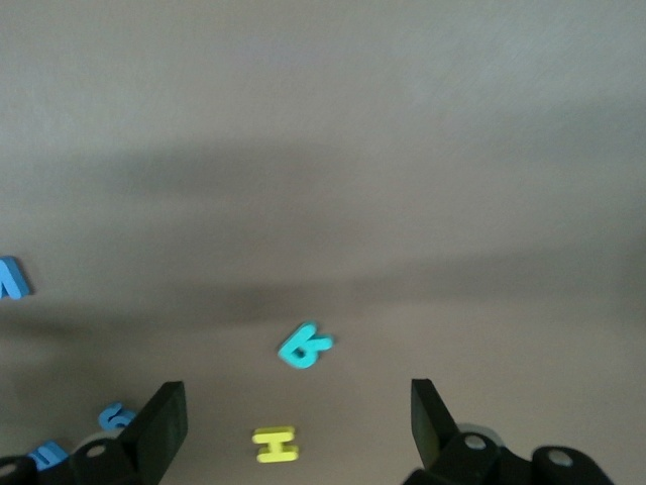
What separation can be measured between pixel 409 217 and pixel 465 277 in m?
0.059

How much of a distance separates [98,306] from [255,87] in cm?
19.8

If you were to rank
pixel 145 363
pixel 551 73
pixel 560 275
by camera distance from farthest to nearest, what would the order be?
1. pixel 145 363
2. pixel 560 275
3. pixel 551 73

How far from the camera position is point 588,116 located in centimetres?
23.5

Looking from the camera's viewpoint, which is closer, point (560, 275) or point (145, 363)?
point (560, 275)

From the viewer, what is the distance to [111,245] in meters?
0.274

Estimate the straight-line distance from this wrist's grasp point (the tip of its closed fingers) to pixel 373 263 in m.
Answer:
0.124

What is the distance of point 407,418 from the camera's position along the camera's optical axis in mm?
309

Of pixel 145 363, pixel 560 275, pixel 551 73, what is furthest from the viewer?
pixel 145 363

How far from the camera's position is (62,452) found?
0.333 meters

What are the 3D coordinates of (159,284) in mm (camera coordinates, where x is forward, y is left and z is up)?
(282, 120, -29)

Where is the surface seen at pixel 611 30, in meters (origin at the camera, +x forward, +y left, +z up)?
(0.220, -0.162, 0.121)

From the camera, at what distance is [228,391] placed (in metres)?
0.308

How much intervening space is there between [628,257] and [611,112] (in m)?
0.098

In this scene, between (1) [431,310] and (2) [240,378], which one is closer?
(1) [431,310]

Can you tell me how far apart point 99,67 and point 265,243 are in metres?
0.149

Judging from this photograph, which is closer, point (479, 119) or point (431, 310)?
point (479, 119)

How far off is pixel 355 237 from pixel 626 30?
0.195m

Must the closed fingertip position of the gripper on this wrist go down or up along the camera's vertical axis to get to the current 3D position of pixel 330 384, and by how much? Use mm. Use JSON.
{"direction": "down", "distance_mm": 49}

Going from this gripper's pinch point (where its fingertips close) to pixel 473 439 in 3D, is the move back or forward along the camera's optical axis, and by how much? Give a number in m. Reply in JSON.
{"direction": "back", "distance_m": 0.059}

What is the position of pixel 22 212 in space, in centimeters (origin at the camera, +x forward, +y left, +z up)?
(26.9, 21.1, 2.2)

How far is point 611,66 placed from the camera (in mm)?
226

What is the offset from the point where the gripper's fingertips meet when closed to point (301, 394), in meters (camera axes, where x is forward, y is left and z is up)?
(0.143, 0.008, -0.058)

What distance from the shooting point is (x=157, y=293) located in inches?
11.20

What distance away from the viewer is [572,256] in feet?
0.860

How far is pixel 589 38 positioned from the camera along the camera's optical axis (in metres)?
0.222
